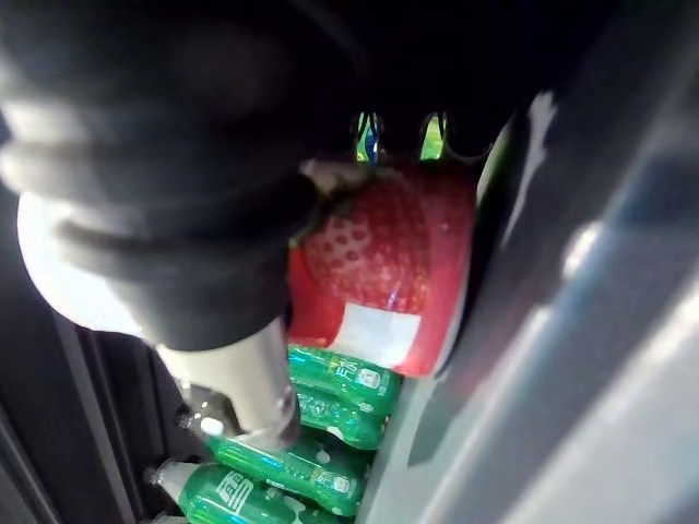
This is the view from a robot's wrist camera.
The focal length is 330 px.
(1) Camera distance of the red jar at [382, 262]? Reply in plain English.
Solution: It's 87 millimeters away.
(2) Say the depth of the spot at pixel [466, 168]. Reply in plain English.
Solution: Roughly 96 millimeters from the viewpoint.
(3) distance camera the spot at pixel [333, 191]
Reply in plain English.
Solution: Its depth is about 90 millimeters.
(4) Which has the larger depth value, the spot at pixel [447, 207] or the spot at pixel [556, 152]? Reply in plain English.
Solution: The spot at pixel [447, 207], it's more distant.
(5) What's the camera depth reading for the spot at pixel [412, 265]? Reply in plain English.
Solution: Around 86 millimeters.
